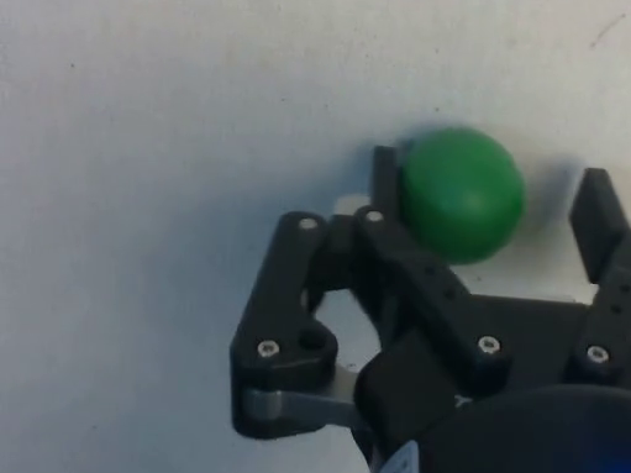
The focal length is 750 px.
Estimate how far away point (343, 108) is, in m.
0.244
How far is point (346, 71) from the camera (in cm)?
23.6
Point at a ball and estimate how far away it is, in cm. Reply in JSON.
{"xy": [462, 194], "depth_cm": 21.1}
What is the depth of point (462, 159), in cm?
21.3
